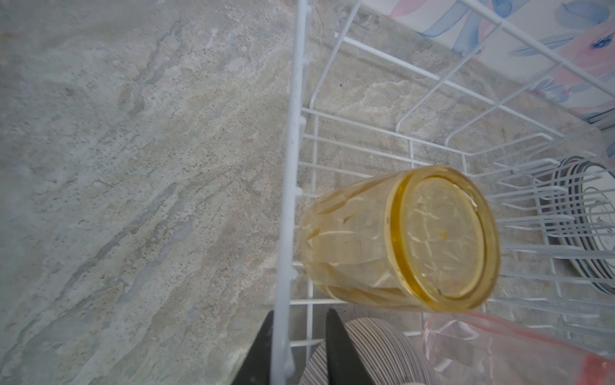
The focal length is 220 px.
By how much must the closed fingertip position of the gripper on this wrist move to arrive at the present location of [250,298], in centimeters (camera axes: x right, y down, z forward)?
(-4.0, 2.3, 7.5)

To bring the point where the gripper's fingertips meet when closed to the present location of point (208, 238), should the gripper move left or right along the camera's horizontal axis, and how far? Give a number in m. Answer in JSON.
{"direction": "left", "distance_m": 0.073}

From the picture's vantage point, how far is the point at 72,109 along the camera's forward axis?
0.15 m

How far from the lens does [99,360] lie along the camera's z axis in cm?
13.3

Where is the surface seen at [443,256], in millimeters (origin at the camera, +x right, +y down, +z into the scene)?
(63, 24, 95)

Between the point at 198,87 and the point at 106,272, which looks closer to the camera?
the point at 106,272

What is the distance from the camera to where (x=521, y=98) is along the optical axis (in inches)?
15.31

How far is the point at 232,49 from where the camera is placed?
209mm

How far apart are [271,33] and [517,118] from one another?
16.85 inches

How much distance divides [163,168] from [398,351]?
21.1 centimetres

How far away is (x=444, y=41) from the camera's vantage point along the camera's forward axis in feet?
1.19

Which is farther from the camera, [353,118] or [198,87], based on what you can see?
[353,118]

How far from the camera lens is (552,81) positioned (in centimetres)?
43.1

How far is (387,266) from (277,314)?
5.0 centimetres

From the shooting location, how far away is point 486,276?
0.326ft

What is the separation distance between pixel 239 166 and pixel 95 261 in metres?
0.11

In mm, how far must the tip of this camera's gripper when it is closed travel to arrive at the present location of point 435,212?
77

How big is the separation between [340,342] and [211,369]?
0.424ft

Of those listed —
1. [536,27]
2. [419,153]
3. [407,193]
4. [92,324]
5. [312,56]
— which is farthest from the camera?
[536,27]

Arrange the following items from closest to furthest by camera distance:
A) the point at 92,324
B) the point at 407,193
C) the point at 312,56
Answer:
the point at 407,193 < the point at 92,324 < the point at 312,56

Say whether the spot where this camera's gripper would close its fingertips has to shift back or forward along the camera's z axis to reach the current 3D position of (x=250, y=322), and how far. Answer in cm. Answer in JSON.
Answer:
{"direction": "forward", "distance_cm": 7.2}

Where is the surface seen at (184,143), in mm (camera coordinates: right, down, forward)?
(-97, -41, 176)

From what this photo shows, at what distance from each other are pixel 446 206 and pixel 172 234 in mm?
176

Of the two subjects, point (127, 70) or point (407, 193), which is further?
point (127, 70)

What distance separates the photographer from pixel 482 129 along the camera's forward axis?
12.84 inches

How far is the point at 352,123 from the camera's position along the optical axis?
0.24 m

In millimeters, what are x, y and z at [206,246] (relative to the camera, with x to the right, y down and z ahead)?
(-74, 35, 166)
